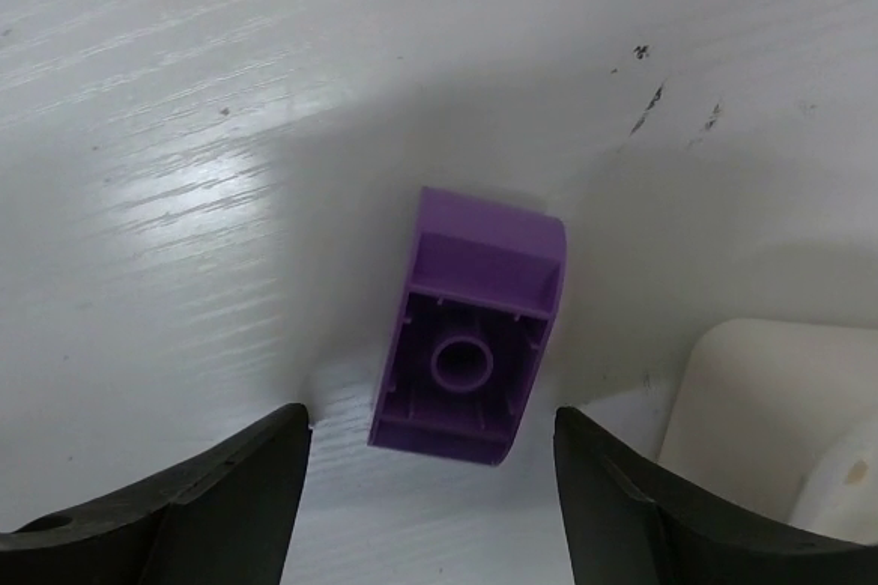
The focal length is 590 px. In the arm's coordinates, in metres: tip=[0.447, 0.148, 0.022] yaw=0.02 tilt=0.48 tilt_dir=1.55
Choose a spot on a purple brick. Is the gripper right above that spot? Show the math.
Purple brick: pixel (487, 266)
Going straight down, the gripper lands at: (429, 420)
Error right in the image ≈ 0.013 m
Error up in the image ≈ 0.044 m
Image right, in the arm's axes = (cos(yaw), sin(yaw)) = (cos(0.02), sin(0.02)) = (1.000, 0.020)
Image up, in the arm's axes = (-sin(yaw), cos(yaw)) = (-0.020, 1.000)
Move = error right * image right + error up * image up = 0.013 * (1.000, 0.020) + 0.044 * (-0.020, 1.000) = (0.012, 0.044) m
New position = tip + move = (0.447, 0.148) + (0.012, 0.044) = (0.459, 0.192) m
Distance to move = sqrt(0.012^2 + 0.044^2) = 0.046 m
Lined up (within 0.02 m)? 0.046 >= 0.02, so no
